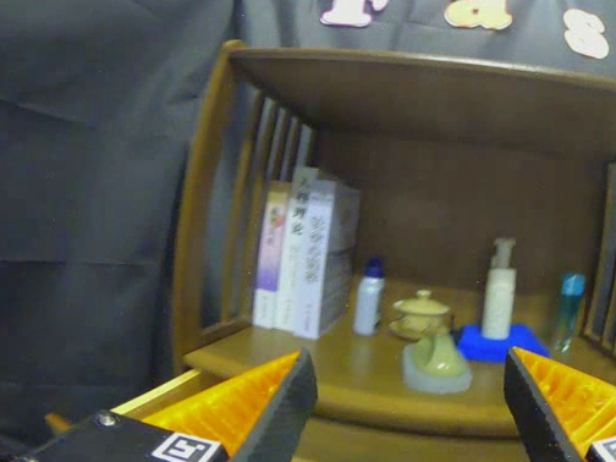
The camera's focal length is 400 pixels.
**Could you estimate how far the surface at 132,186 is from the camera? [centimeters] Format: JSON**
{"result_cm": 94.7}

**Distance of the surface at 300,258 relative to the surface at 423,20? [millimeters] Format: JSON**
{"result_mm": 1150}

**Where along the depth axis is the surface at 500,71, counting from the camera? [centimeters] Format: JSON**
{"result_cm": 30.2}

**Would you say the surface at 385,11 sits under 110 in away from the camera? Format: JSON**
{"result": true}

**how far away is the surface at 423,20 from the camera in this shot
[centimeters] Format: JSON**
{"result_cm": 117.2}

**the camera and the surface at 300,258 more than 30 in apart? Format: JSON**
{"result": false}

